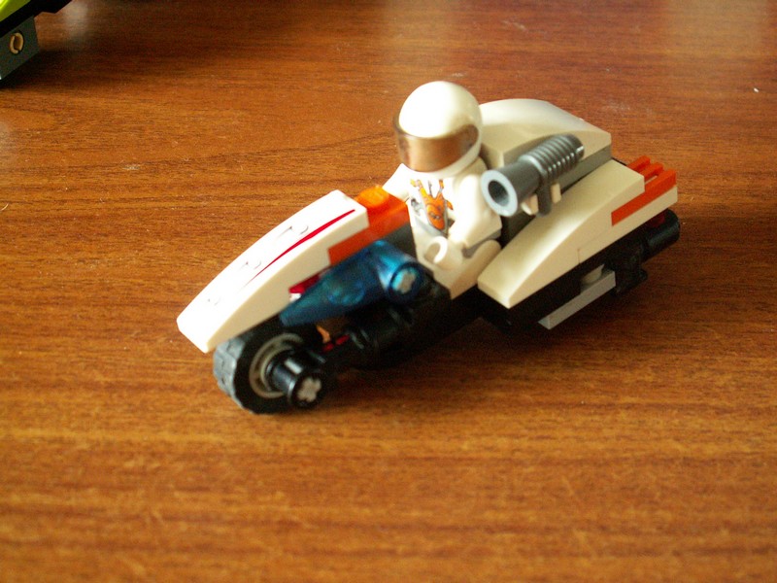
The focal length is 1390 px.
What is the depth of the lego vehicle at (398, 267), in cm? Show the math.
Endpoints: (256, 413), (575, 116)
True size ≈ 7.4 cm
Apparent size = sqrt((575 - 256)^2 + (413 - 116)^2) = 436 px
Distance from the camera = focal length * true size / apparent size = 1390 * 7.4 / 436 = 23.6 cm
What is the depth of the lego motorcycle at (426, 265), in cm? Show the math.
Endpoints: (218, 384), (662, 164)
True size ≈ 8.5 cm
Apparent size = sqrt((662 - 218)^2 + (384 - 164)^2) = 496 px
Distance from the camera = focal length * true size / apparent size = 1390 * 8.5 / 496 = 23.8 cm
